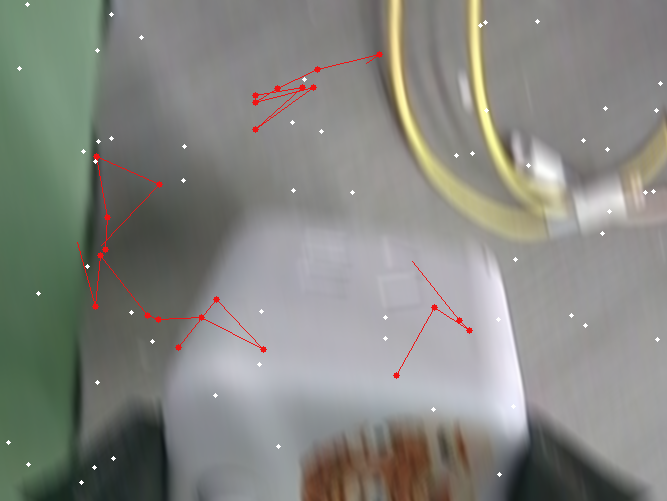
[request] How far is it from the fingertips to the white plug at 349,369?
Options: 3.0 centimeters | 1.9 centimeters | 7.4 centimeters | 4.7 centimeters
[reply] 3.0 centimeters
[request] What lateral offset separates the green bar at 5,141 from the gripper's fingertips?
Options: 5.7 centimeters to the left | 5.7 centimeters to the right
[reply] 5.7 centimeters to the left
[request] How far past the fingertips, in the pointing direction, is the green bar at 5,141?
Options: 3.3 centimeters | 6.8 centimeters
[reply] 3.3 centimeters
